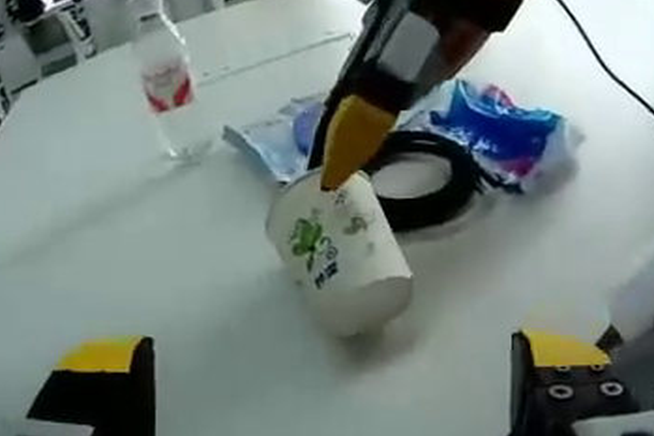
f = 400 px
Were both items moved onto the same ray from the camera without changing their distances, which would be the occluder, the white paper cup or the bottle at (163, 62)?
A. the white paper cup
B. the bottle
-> A. the white paper cup
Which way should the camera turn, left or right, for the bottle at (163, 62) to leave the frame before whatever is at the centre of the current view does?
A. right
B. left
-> A. right
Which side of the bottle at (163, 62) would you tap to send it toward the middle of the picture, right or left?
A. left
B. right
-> A. left
